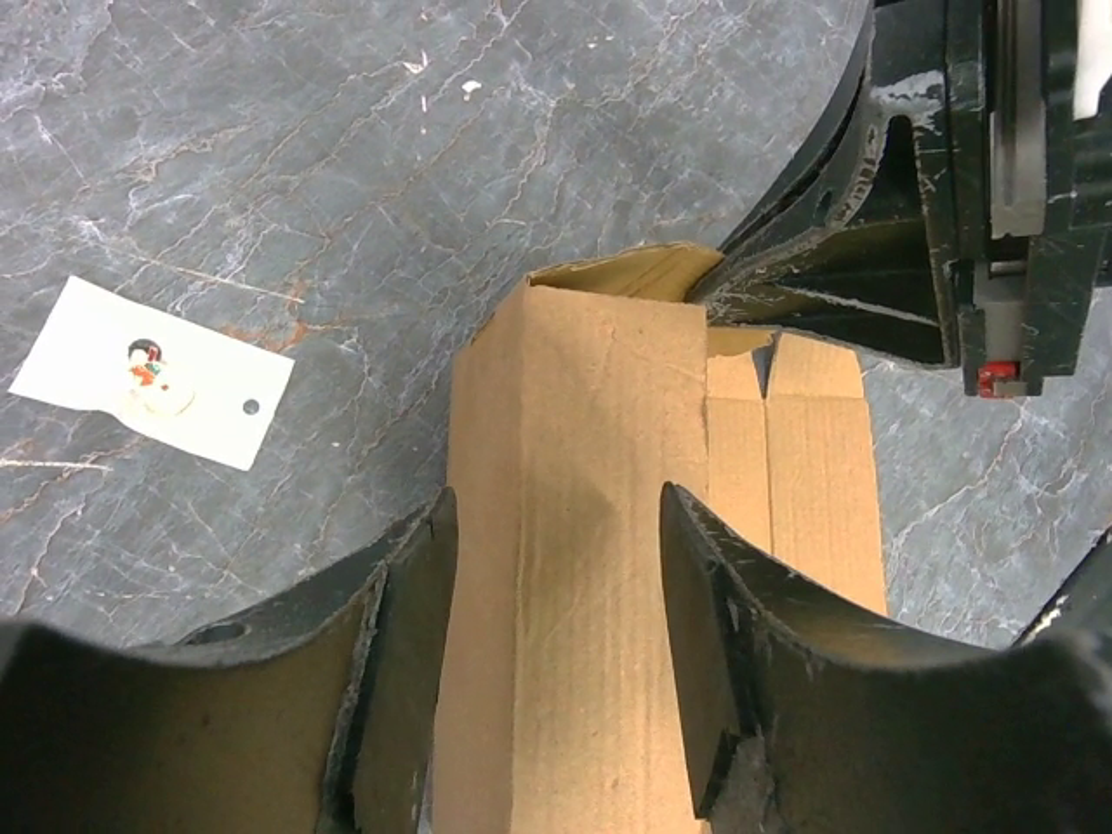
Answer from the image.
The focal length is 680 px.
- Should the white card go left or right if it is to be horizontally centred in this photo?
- Right
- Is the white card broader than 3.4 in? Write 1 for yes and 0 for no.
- 0
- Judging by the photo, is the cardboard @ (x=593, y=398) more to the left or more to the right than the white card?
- Right
